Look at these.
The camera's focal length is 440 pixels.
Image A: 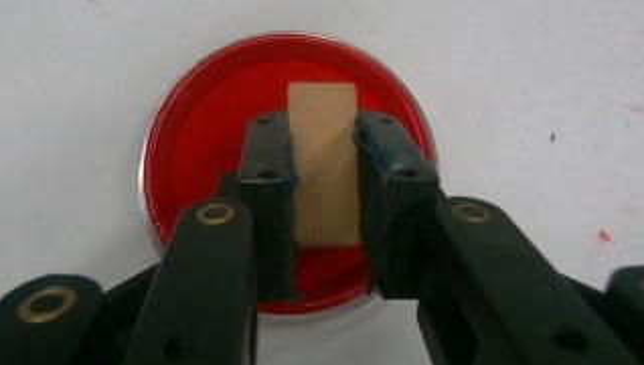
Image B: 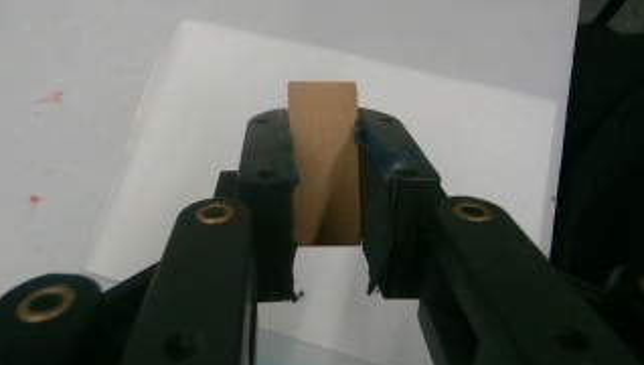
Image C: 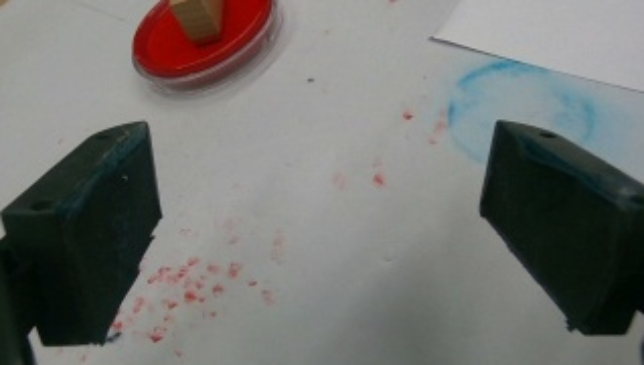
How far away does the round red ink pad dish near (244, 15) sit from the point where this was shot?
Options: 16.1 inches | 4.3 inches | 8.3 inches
8.3 inches
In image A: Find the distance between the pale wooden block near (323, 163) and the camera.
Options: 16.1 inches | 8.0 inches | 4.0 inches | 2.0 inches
4.0 inches
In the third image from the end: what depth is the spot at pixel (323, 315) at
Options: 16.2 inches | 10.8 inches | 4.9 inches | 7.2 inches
4.9 inches
